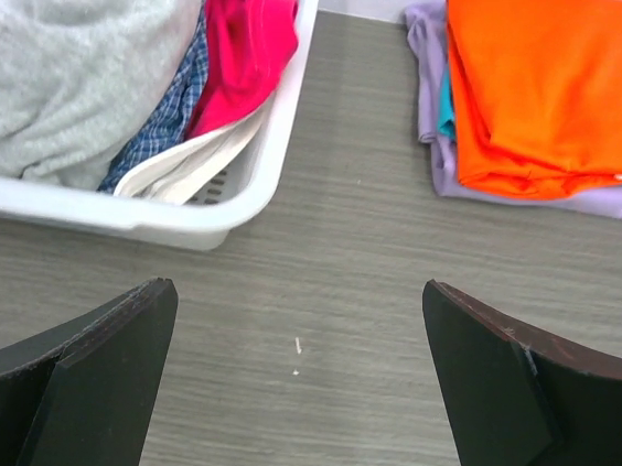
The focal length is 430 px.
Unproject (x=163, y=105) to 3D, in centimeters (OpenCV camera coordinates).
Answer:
(-8.2, -7.2, 24.2)

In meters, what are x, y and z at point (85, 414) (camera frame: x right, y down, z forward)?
(-0.047, 0.038, 0.088)

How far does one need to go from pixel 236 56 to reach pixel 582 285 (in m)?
0.301

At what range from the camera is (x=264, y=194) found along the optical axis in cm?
21.6

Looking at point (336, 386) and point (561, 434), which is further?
point (336, 386)

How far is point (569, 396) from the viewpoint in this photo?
6.9cm

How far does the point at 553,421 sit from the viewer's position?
0.073 m

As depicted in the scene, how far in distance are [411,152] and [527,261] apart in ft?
0.427

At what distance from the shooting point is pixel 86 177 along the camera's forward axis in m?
0.231

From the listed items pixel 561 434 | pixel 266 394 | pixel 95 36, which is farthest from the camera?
pixel 266 394

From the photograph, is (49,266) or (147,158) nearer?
(147,158)

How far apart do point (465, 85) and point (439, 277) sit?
163mm

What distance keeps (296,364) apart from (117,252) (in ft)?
0.480

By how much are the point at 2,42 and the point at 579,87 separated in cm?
40.5

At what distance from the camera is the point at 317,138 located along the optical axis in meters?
0.375

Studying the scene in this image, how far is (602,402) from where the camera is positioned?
2.41 inches

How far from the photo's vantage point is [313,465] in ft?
0.815

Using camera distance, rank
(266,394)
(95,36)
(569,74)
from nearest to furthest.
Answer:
(95,36), (266,394), (569,74)

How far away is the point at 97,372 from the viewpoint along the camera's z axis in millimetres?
93

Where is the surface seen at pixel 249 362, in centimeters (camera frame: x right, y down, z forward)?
(-3.9, 8.3, 27.4)

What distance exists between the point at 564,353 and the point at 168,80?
8.84 inches

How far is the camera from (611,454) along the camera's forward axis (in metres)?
0.061

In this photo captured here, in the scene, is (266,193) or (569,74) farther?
(569,74)
